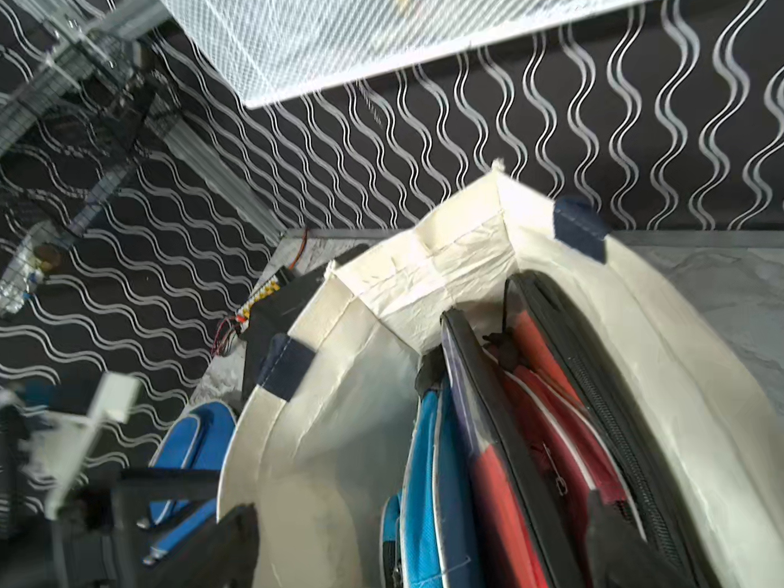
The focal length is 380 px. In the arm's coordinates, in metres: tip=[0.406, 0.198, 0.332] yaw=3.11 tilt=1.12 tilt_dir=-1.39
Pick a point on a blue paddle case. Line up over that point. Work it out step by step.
Blue paddle case: pixel (424, 464)
Going straight down, the gripper lands at: (531, 572)
Offset right in the picture ≈ -0.066 m
Offset up in the picture ≈ 0.059 m
Picture right, in the arm's axes = (cos(yaw), sin(yaw)) = (cos(3.11), sin(3.11)) = (-1.000, 0.032)
Picture up, in the arm's axes = (-sin(yaw), cos(yaw)) = (-0.032, -1.000)
Move = offset right * picture right + offset up * picture up = -0.066 * (-1.000, 0.032) + 0.059 * (-0.032, -1.000) = (0.064, -0.061) m
Goal = tip + move = (0.406, 0.198) + (0.064, -0.061) = (0.470, 0.137) m
Length of the move = sqrt(0.064^2 + (-0.061)^2) = 0.088 m
Already lined up (within 0.02 m)? 0.088 >= 0.02, so no
